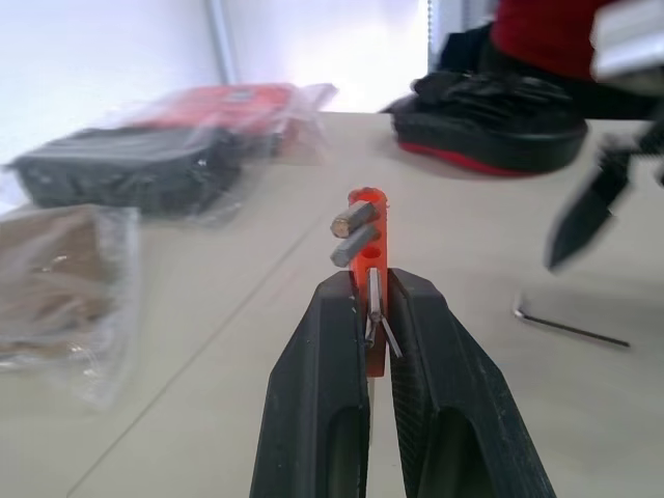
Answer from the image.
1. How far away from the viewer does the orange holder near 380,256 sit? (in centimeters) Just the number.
9.1
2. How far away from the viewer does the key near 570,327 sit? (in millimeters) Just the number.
256
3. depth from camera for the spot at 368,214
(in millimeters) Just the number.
86
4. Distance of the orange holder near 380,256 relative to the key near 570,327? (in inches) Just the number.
8.8
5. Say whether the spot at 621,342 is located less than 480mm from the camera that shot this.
Yep.
